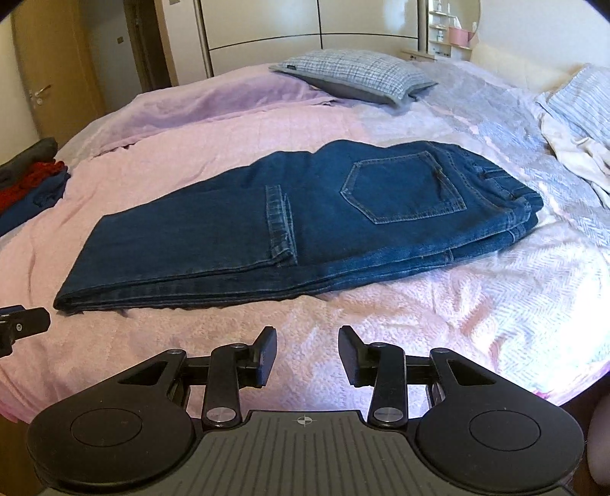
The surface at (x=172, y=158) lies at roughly 21.4 inches from the camera.
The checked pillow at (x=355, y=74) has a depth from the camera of 22.9 inches.
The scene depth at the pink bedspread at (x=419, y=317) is 8.4 inches.
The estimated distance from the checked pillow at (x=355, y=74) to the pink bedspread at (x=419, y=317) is 24.6 inches.
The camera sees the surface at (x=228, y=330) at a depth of 8.6 inches.
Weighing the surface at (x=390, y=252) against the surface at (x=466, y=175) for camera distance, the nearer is the surface at (x=390, y=252).
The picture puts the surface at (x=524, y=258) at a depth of 9.3 inches.
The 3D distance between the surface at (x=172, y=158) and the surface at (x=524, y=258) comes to 25.3 inches.
